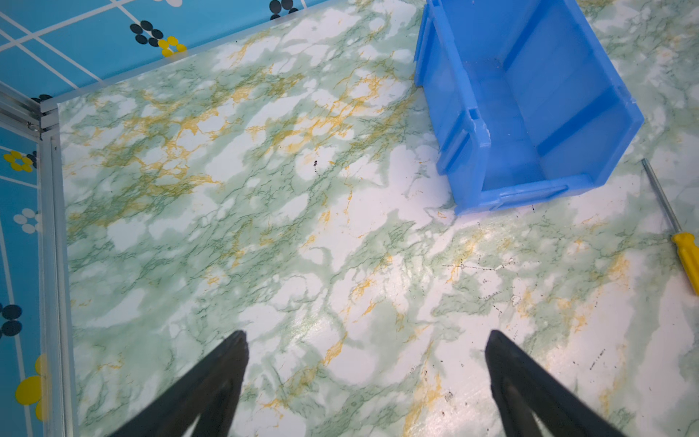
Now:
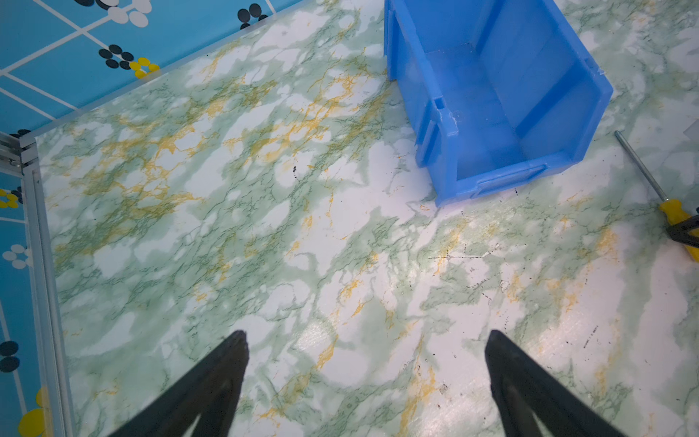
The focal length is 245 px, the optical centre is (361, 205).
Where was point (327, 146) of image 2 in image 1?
[349, 144]
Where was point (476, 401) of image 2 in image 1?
[480, 412]
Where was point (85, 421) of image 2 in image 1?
[86, 393]
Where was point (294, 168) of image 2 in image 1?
[315, 162]
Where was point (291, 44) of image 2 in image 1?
[321, 40]
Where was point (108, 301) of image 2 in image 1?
[119, 275]
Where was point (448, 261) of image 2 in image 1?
[461, 270]
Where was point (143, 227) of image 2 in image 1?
[160, 205]
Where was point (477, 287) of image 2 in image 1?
[489, 298]
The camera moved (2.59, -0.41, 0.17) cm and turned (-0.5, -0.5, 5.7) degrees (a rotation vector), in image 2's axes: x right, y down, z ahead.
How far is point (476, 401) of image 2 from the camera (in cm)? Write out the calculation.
In image 1: (480, 412)
Lens distortion: small, but non-square pixels can throw off triangulation
Depth by eye ~ 24.9 cm
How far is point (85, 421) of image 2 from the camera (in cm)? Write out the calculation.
In image 1: (86, 393)
Lens distortion: small, but non-square pixels can throw off triangulation
Depth by eye ~ 26.4 cm
